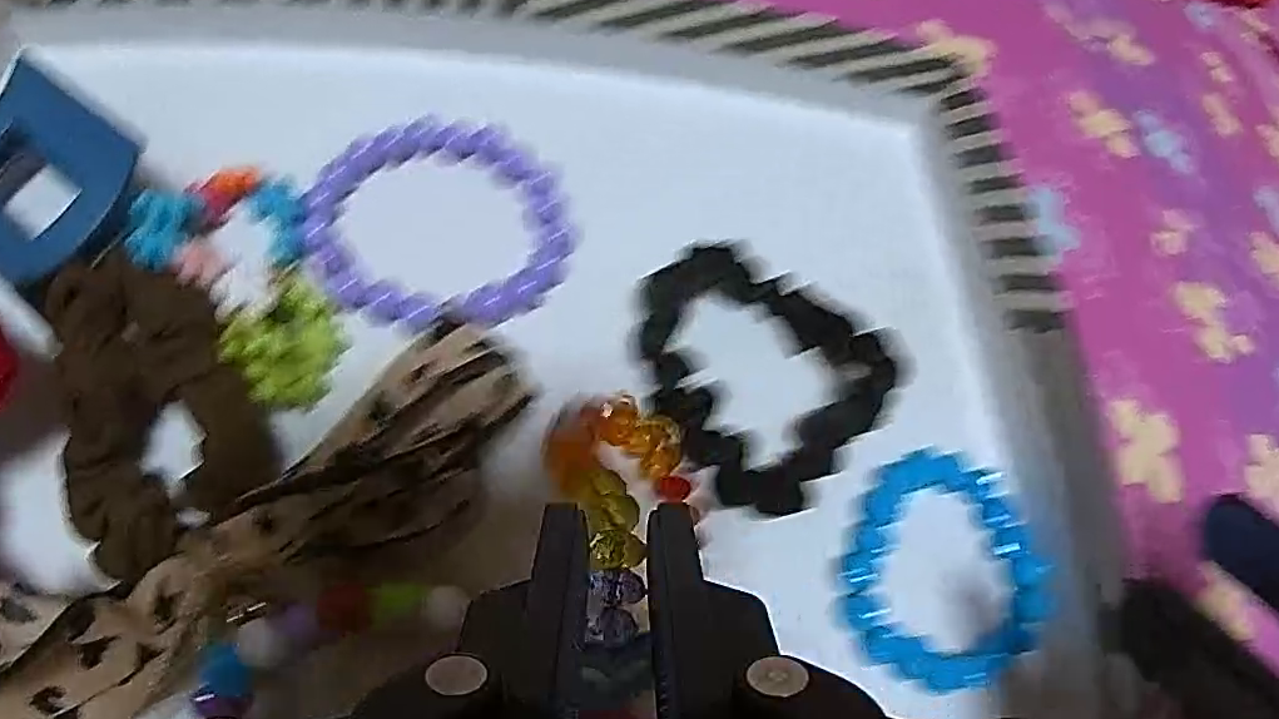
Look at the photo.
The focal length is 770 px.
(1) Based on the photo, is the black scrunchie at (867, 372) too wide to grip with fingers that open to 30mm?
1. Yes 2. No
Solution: 1. Yes
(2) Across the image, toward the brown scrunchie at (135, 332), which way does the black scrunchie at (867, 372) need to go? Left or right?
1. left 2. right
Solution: 1. left
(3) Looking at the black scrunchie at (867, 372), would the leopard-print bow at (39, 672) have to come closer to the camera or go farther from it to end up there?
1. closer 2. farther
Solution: 2. farther
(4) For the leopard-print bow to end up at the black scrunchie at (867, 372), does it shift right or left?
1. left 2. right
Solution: 2. right
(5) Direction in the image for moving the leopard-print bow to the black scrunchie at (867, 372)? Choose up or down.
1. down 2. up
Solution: 2. up
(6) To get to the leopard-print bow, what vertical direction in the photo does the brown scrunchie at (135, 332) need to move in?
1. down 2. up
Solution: 1. down
